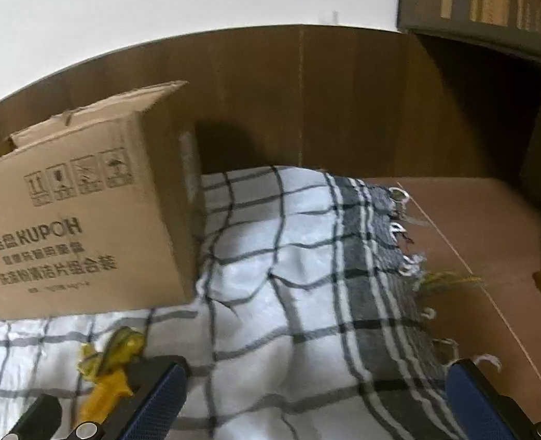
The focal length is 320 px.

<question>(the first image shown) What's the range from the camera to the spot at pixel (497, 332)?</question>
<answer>20.4 cm.</answer>
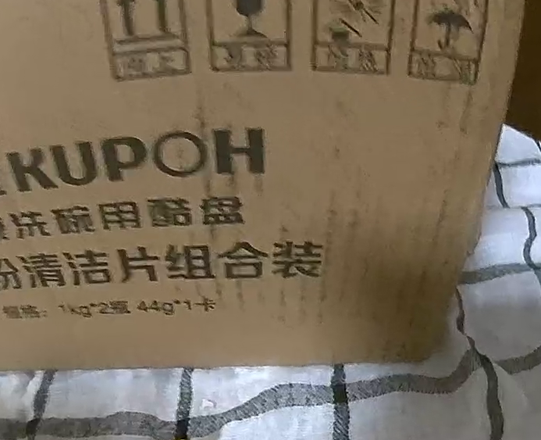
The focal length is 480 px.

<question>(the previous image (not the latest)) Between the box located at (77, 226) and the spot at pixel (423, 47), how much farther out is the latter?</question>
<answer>14.3 cm.</answer>
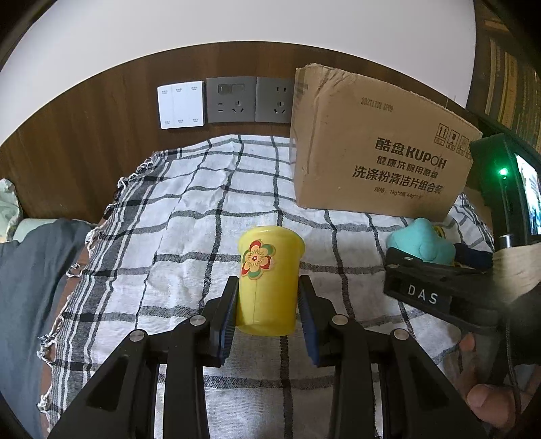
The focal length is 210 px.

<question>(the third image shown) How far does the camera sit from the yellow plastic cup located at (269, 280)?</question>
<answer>10.0 cm.</answer>
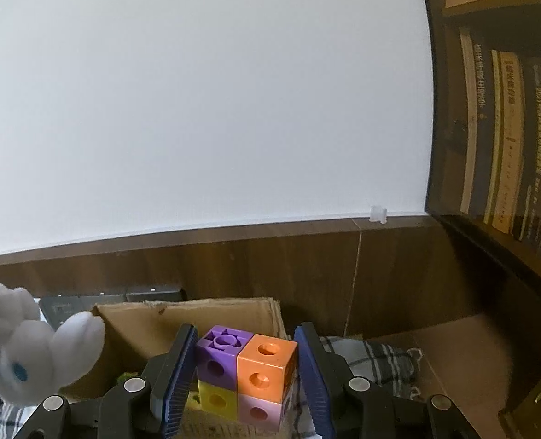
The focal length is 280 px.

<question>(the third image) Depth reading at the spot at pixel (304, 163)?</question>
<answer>19.1 cm.</answer>
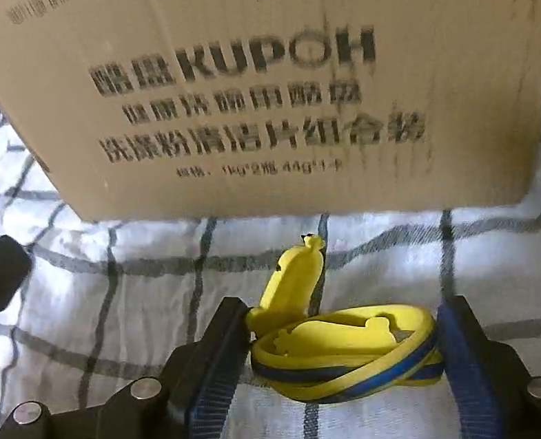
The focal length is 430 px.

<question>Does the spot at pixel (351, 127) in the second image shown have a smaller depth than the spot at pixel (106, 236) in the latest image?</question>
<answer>Yes.</answer>
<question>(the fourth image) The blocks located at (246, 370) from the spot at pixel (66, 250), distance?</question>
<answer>37.4 cm.</answer>
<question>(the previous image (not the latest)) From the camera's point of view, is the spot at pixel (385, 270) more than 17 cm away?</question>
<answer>Yes.</answer>
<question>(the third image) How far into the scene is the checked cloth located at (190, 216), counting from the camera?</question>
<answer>19.9 cm.</answer>
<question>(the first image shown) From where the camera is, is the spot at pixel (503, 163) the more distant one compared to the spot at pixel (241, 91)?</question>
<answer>Yes.</answer>
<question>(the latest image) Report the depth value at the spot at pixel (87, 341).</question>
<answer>18.8 cm.</answer>
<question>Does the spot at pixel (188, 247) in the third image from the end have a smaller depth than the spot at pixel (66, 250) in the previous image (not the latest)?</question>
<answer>Yes.</answer>
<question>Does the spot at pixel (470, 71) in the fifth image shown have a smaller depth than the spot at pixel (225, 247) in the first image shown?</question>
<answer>Yes.</answer>
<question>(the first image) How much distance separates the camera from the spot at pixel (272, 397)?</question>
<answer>15.3 cm.</answer>
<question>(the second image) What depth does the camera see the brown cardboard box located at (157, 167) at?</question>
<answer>11.5 cm.</answer>
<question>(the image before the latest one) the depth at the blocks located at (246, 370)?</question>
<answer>9.4 cm.</answer>
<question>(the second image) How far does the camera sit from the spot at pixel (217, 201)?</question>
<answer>12.2 cm.</answer>
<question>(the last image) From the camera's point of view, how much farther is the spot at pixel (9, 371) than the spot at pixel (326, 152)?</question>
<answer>3.0 cm.</answer>
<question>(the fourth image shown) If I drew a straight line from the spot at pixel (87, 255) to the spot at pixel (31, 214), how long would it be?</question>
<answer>14.2 cm.</answer>
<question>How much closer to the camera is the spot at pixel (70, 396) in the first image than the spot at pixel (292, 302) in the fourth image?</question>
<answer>21.5 cm.</answer>
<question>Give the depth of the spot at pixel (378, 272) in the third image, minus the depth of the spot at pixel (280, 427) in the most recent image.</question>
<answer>2.6 cm.</answer>
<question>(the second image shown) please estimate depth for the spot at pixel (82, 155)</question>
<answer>11.2 cm.</answer>
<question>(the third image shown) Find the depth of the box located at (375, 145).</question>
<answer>16.7 cm.</answer>
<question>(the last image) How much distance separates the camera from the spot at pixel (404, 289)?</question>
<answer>16.3 cm.</answer>
